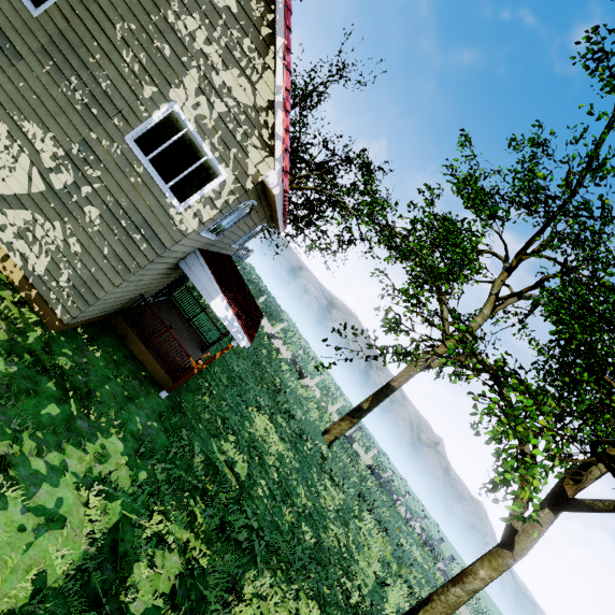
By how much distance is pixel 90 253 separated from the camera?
7731 millimetres

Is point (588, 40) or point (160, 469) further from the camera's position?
point (588, 40)

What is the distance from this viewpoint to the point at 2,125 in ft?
23.9

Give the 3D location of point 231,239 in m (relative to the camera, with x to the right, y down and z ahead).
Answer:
(-2.75, -2.47, 12.25)

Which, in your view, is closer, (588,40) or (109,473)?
(109,473)

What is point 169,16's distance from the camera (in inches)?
286

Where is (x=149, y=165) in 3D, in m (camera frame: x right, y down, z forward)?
(-3.58, -3.23, 7.62)

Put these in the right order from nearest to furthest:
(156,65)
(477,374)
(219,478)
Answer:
(156,65)
(477,374)
(219,478)

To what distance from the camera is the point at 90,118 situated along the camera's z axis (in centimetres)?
740

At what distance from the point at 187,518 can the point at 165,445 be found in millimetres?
1881

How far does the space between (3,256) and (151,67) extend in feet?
17.8

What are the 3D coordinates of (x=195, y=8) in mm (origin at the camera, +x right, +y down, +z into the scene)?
(-2449, -6495, 7273)

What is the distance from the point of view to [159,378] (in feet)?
35.0

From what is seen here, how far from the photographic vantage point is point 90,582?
5355 mm

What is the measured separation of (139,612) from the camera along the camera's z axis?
18.9 feet

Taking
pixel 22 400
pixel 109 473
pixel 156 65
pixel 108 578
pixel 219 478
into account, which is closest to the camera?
pixel 108 578

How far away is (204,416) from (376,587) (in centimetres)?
1281

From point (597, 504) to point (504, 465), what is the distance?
205 inches

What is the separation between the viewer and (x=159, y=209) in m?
7.73

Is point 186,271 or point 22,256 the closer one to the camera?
point 22,256

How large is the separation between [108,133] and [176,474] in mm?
8224

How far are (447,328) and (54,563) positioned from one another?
83.9ft

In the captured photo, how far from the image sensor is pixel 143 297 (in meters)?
10.4
